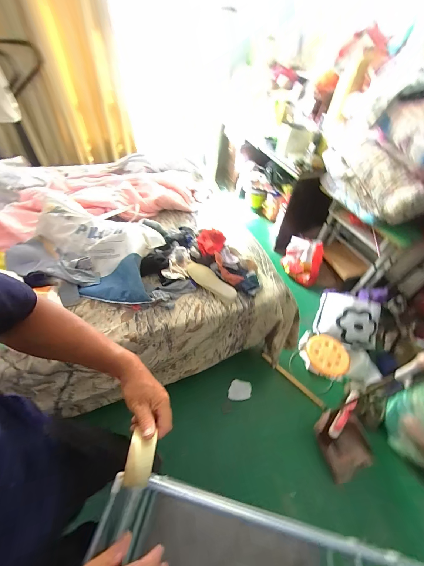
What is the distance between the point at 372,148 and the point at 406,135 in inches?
7.87

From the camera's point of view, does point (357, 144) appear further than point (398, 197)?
Yes

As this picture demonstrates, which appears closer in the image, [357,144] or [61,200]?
[61,200]

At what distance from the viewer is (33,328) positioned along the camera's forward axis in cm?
37.7

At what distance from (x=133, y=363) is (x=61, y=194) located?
1.10 m

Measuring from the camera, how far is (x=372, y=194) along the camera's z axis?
1.34m

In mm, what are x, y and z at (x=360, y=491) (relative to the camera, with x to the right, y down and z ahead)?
(1019, 1431, 1595)

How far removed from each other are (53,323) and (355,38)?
2.57 m

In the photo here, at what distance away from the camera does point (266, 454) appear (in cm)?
136.9

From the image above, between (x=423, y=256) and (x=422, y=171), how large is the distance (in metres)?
0.58

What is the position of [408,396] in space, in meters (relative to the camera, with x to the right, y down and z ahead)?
(1.050, 0.607, 1.238)

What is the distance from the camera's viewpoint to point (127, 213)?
1255mm

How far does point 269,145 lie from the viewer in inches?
80.76

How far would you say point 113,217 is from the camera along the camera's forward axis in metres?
1.17

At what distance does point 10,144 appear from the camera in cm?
185.3

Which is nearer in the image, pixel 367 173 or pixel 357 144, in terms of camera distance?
pixel 367 173

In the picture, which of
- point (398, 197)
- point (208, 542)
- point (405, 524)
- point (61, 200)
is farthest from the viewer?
point (405, 524)

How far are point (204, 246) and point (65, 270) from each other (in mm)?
567

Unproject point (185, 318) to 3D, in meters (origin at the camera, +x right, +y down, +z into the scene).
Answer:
(-0.104, 0.139, 0.913)

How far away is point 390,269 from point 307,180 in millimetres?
905

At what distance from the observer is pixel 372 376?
1426 millimetres

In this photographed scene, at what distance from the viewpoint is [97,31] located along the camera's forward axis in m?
1.57

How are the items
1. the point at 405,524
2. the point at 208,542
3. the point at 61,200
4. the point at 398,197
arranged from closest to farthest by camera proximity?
the point at 208,542
the point at 61,200
the point at 398,197
the point at 405,524
